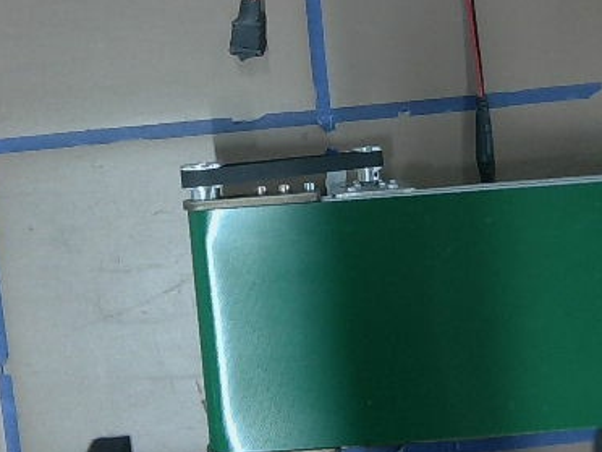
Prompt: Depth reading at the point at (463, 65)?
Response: Approx. 19.4 inches

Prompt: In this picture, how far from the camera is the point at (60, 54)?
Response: Approx. 19.5 inches

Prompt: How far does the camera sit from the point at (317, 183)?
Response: Approx. 18.1 inches

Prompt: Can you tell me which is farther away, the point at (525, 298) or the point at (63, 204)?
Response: The point at (63, 204)

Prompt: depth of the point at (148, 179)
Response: Approx. 20.0 inches

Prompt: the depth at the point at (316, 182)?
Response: Approx. 18.0 inches

